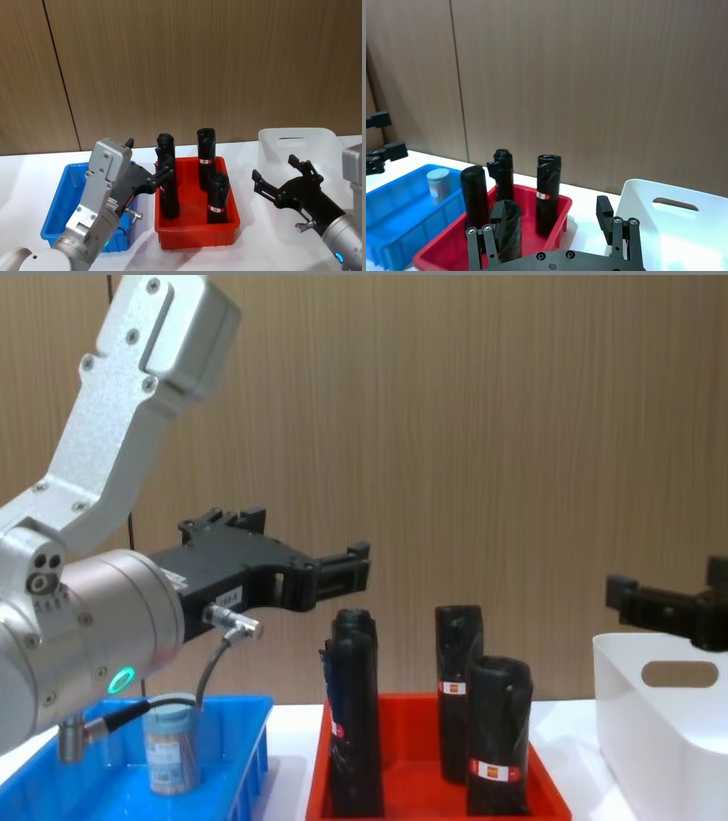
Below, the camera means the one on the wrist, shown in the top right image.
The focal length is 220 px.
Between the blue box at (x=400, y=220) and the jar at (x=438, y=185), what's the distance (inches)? That's roughly 4.2 inches.
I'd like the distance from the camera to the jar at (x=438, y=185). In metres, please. That's 0.508 metres.
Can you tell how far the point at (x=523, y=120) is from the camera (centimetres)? Roughly 63.4 centimetres from the viewpoint.
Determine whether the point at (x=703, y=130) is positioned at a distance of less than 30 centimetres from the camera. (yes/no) no
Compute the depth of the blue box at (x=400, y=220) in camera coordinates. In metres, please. Close to 0.486 metres.
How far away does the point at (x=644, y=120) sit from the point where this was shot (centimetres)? 51.6 centimetres or so.
